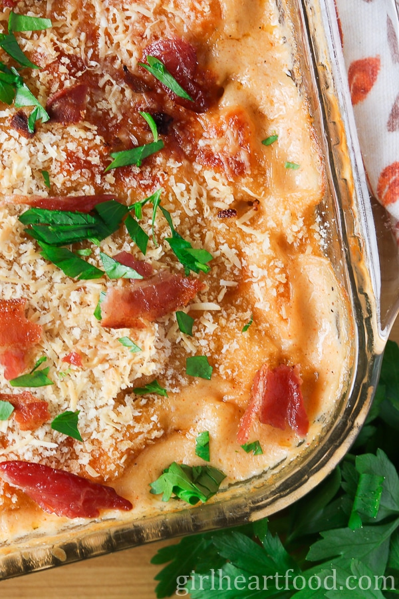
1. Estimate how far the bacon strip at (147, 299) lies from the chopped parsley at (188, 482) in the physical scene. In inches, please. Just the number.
2.7
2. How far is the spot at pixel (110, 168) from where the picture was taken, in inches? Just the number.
11.9
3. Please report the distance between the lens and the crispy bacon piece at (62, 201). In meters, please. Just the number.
0.297
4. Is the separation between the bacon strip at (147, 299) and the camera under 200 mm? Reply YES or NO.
NO
